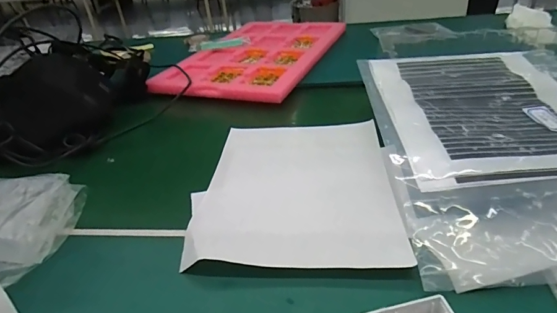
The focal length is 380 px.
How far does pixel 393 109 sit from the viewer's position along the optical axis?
18.64 inches

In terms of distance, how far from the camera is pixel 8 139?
1.783 feet

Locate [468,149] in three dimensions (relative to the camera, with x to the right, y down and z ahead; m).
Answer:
(0.202, -0.008, 0.397)

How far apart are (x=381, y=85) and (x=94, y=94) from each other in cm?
45.3

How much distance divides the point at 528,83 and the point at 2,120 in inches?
28.84

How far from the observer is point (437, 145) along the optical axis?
405mm

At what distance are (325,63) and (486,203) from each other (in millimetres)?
547

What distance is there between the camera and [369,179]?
17.42 inches

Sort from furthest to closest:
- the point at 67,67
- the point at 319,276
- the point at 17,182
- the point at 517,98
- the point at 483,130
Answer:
the point at 67,67 > the point at 517,98 > the point at 483,130 > the point at 17,182 > the point at 319,276

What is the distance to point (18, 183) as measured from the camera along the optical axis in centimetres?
37.6

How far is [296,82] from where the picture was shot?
2.306 ft

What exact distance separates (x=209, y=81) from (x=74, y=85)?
0.778ft

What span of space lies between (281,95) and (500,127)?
338 mm

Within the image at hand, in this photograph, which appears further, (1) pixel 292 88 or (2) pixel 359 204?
(1) pixel 292 88

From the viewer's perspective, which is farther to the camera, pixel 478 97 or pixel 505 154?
pixel 478 97

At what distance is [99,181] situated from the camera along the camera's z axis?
0.543 m

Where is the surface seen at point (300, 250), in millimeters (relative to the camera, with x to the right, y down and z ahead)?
(21, 91, 362)

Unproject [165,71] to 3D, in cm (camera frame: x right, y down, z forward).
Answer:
(-23.2, -17.5, 77.0)

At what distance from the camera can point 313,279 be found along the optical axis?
1.105 ft

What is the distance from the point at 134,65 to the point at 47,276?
43.7cm

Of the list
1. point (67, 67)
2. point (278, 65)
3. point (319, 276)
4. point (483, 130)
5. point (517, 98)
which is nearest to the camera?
point (319, 276)

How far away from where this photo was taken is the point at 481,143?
40.6 centimetres

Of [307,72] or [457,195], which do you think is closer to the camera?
[457,195]
